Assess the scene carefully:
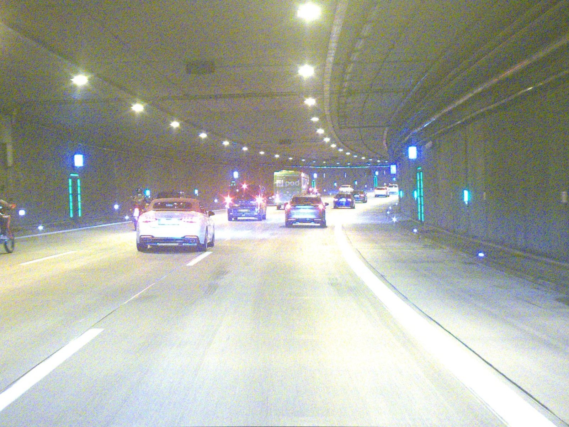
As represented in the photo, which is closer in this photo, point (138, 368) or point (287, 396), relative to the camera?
point (287, 396)

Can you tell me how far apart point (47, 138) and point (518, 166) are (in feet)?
86.6

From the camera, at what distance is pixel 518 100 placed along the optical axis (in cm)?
2734

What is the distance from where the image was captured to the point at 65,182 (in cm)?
5337

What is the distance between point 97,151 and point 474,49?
31563 mm

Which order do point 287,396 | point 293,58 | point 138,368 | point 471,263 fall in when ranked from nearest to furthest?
point 287,396 → point 138,368 → point 471,263 → point 293,58

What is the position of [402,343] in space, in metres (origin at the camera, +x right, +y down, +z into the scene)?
(1.20, 1.31, 12.37)

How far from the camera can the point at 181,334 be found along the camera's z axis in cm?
1295

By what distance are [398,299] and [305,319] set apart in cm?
315

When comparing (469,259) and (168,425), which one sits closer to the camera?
(168,425)

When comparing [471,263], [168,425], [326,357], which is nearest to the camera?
[168,425]

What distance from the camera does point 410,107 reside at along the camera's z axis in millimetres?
53039

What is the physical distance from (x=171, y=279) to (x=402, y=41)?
11483 mm

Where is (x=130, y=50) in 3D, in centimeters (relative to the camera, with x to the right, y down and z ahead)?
(-379, -399, 2997)

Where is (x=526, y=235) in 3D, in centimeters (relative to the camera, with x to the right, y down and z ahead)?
(562, 51, 2837)

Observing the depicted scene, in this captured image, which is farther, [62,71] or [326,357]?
[62,71]

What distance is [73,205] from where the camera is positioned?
179 feet

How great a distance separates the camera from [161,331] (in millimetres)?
13310

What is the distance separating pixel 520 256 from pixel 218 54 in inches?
387

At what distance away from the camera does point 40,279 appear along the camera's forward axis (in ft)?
68.0

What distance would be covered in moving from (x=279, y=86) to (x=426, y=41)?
40.5ft

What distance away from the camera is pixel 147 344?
1208cm

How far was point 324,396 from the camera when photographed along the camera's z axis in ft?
30.0
